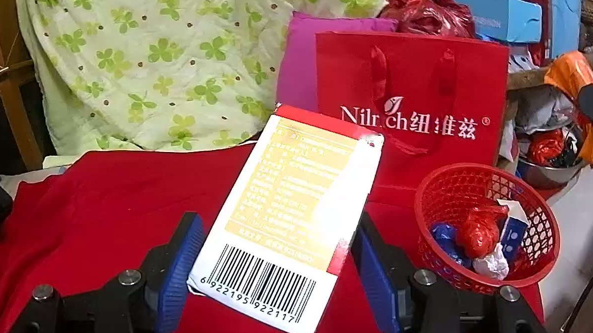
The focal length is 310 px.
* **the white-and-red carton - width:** 4.6 cm
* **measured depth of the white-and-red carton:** 10.2 cm
